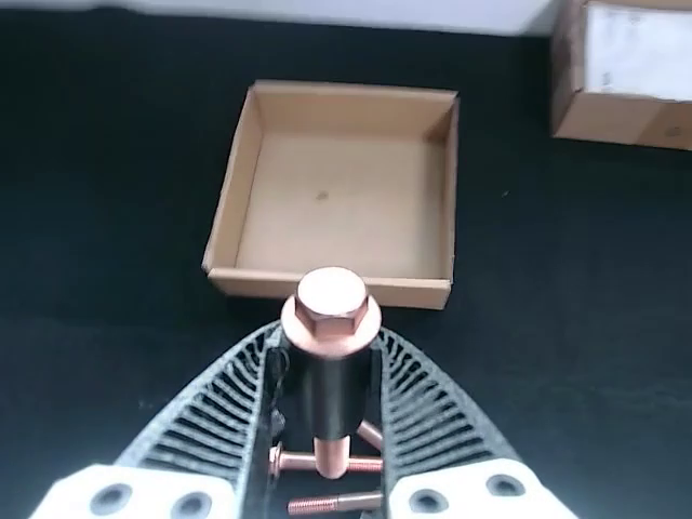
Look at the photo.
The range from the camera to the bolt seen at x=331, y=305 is 0.11 m.
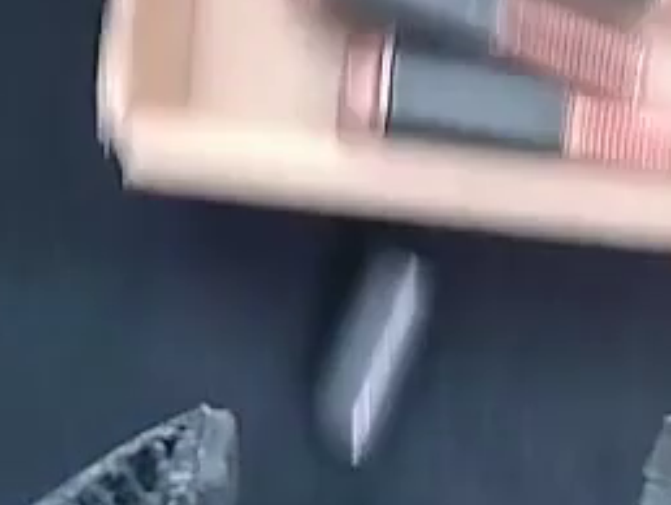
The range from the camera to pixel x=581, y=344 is 0.26 m.
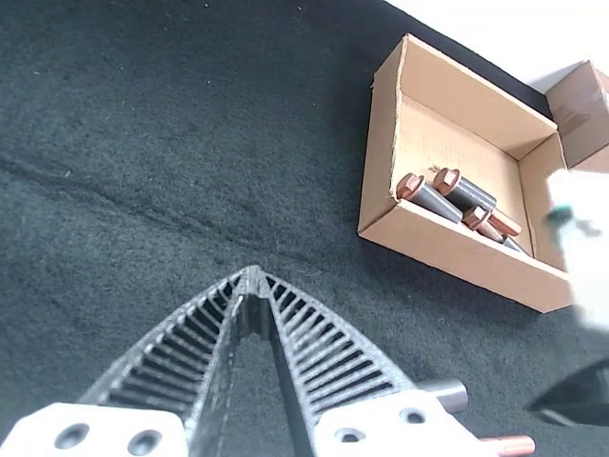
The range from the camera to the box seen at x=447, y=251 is 0.25 m.
